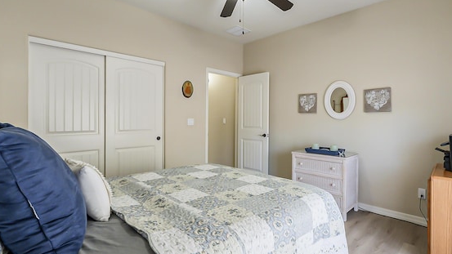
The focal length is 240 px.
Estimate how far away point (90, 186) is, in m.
1.102
